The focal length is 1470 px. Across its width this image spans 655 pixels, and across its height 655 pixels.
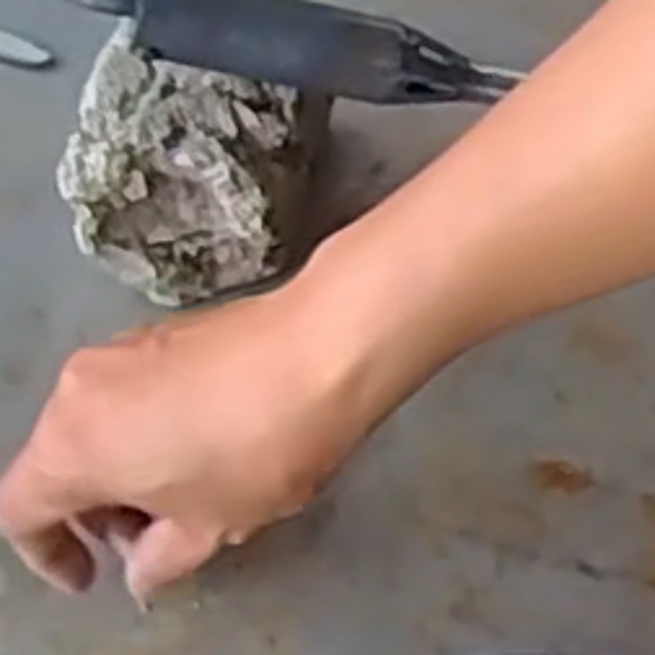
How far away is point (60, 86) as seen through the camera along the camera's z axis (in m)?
0.635

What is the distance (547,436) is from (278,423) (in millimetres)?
154

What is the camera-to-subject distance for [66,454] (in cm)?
45.8

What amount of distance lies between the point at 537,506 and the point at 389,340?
0.490ft

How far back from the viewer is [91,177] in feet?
1.798

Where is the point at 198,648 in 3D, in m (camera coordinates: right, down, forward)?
(-0.045, 0.114, 0.532)

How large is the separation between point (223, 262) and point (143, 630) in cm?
14.1

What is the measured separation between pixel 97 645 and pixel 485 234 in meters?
0.226

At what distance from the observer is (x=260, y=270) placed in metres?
0.580

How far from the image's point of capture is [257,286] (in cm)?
58.8

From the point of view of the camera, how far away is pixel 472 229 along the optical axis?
0.407 m

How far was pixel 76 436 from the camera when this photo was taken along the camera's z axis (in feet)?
1.502

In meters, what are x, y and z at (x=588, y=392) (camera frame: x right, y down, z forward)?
(0.101, 0.025, 0.561)

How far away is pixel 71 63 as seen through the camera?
25.09 inches

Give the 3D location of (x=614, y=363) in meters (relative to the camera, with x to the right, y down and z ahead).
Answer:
(0.112, 0.014, 0.567)

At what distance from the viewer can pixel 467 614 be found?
52.9 cm
